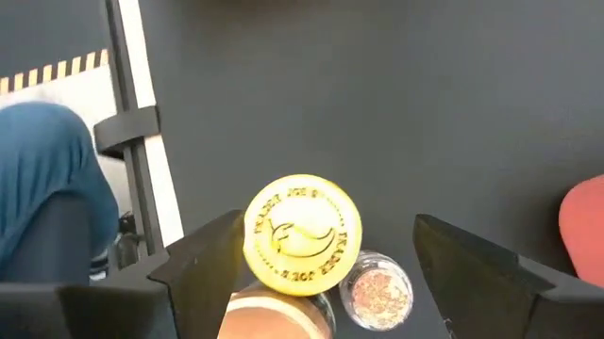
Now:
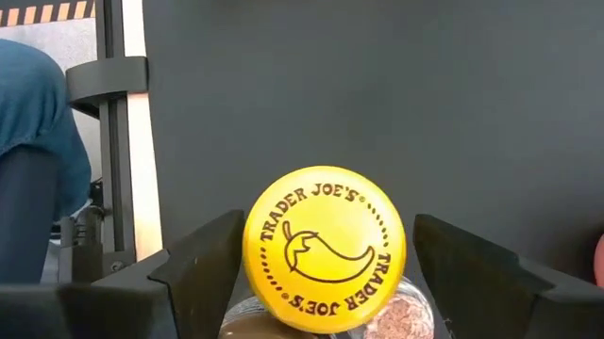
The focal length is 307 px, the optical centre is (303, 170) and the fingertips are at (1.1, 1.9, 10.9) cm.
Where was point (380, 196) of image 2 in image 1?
[337, 191]
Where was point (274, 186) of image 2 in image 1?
[259, 195]
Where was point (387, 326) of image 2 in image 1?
[371, 296]
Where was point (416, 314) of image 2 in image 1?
[394, 284]
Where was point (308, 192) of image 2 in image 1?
[282, 196]
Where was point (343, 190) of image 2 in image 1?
[307, 191]
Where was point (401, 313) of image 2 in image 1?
[381, 284]
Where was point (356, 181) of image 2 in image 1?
[318, 183]
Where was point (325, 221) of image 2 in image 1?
[297, 214]
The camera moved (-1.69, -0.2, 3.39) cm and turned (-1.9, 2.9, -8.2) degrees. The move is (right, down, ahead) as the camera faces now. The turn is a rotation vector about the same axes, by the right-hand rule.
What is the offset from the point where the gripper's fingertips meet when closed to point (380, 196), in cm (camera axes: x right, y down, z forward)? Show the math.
Same point in image 1: (337, 191)
Lens distortion: small
Corrected for the turn = (337, 191) rotated by (1.9, -2.9, 8.2) degrees = (319, 184)
Parallax in x = 319 − 380 = -61 px
Pixels from centre = 319 − 303 = 16 px
Depth = (focal length × move right − pixels from centre × move ahead) / parallax = (307 × (-1.69) − 16 × 3.39) / (-61) = (-518.83 − 54.24) / (-61) = -573.07 / (-61) = 9.4 cm
Right of the camera = (x − centre x) × depth / focal length = (380 − 303) × 9.4 / 307 = 2.4 cm
Down from the camera = (y − centre y) × depth / focal length = (196 − 170) × 9.4 / 307 = 0.8 cm
Offset = (right, down, depth) − fingertips = (2.4, 0.8, 9.4) − (1.1, 1.9, 10.9) = (1.3, -1.1, -1.5) cm
Between the fingers? maybe
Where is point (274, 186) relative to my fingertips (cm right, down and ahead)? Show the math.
Same point in image 1: (259, 195)
Lens distortion: small
Corrected for the turn = (259, 195) rotated by (1.9, -2.9, 8.2) degrees = (241, 177)
Parallax in x = 241 − 274 = -33 px
Pixels from centre = 241 − 303 = -62 px
Depth = (focal length × move right − pixels from centre × move ahead) / parallax = (307 × (-1.69) − (-62) × 3.39) / (-33) = (-518.83 − (-210.18)) / (-33) = -308.65 / (-33) = 9.4 cm
Right of the camera = (x − centre x) × depth / focal length = (274 − 303) × 9.4 / 307 = -0.9 cm
Down from the camera = (y − centre y) × depth / focal length = (186 − 170) × 9.4 / 307 = 0.5 cm
Offset = (right, down, depth) − fingertips = (-0.9, 0.5, 9.4) − (1.1, 1.9, 10.9) = (-2.0, -1.4, -1.5) cm
Between the fingers? no
